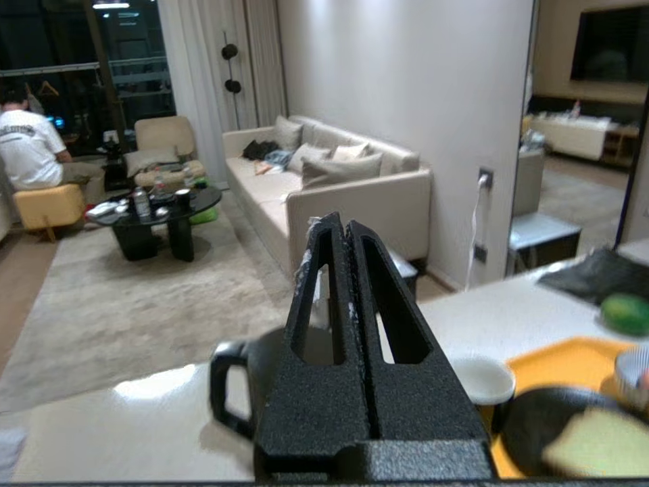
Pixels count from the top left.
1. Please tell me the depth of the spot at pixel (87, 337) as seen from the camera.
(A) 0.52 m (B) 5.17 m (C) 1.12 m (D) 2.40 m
D
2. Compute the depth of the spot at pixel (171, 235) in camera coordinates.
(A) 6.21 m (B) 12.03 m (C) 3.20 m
C
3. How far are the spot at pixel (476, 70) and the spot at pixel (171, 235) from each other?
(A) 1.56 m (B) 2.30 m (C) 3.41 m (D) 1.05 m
B
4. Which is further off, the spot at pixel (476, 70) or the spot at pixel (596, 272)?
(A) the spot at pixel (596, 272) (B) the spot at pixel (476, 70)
B
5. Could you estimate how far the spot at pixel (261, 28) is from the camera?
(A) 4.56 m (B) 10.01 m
A
